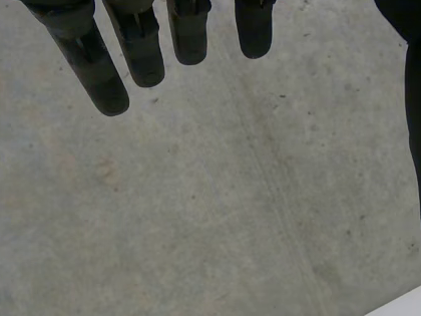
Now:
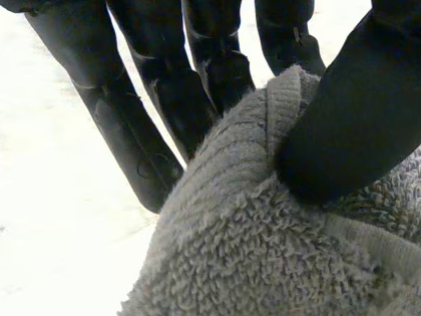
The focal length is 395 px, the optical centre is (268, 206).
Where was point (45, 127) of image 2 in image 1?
[243, 241]
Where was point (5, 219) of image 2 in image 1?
out of view
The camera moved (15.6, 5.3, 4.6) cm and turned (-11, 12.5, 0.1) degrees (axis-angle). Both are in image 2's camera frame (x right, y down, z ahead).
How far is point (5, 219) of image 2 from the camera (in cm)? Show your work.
Match in image 1: out of view, so can't triangulate
Estimated depth ≈ 59.5 cm
